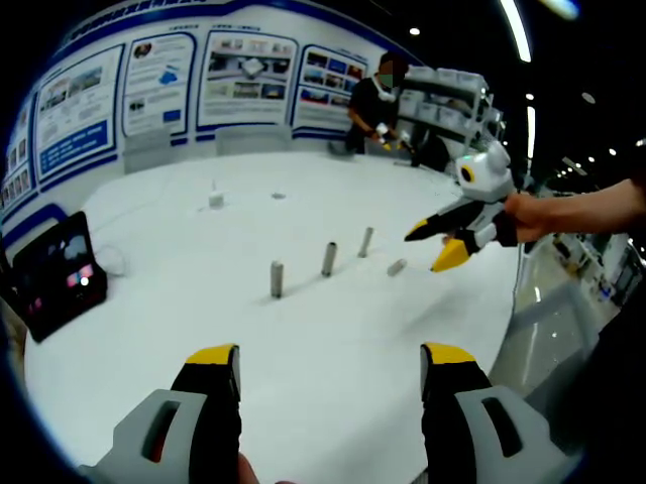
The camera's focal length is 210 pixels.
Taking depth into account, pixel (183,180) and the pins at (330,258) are 604 mm apart.
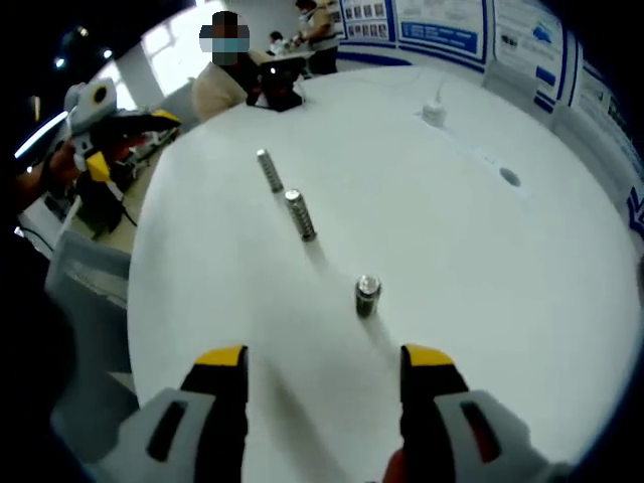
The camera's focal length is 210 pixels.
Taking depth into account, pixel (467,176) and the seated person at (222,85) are 781 mm apart.
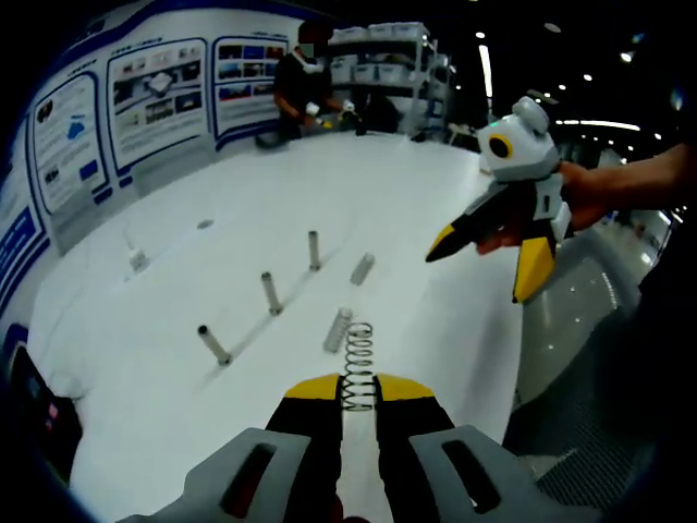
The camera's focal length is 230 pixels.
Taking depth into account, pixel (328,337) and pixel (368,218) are 277 mm apart.
